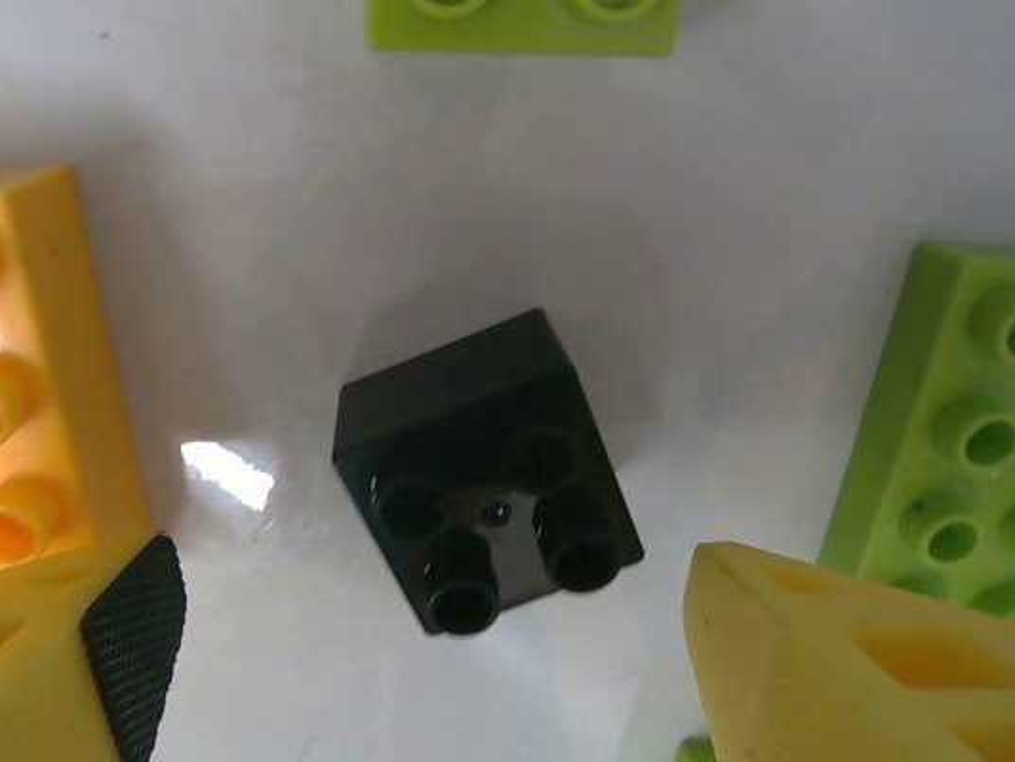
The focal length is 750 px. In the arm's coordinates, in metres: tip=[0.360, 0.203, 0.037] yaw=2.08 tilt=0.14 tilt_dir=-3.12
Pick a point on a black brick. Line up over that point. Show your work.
Black brick: pixel (486, 467)
Spot straight below the gripper: (431, 572)
Error right in the picture: about 0.007 m
Error up in the picture: about 0.013 m
Picture right, in the arm's axes = (cos(yaw), sin(yaw)) = (cos(2.08), sin(2.08)) = (-0.487, 0.873)
Picture up, in the arm's axes = (-sin(yaw), cos(yaw)) = (-0.873, -0.487)
Move = error right * picture right + error up * picture up = 0.007 * (-0.487, 0.873) + 0.013 * (-0.873, -0.487) = (-0.015, 0.000) m
Goal = tip + move = (0.360, 0.203) + (-0.015, 0.000) = (0.345, 0.203) m
Length of the move = sqrt((-0.015)^2 + 0.000^2) = 0.015 m
Lined up before moving (within 0.02 m)? 0.015 < 0.02, so yes
